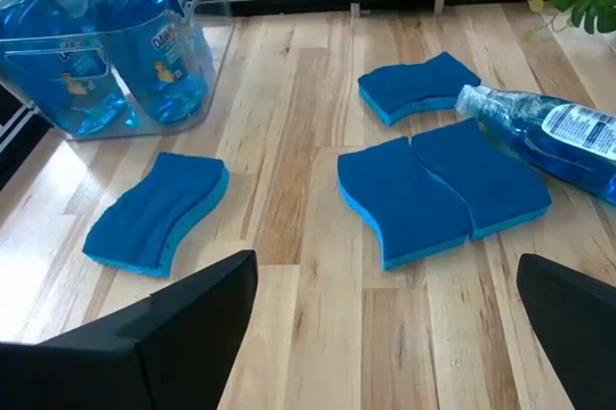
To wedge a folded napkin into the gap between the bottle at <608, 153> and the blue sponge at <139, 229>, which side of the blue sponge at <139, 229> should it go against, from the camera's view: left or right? right
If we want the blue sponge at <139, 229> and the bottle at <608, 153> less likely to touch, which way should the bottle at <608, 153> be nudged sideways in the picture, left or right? right
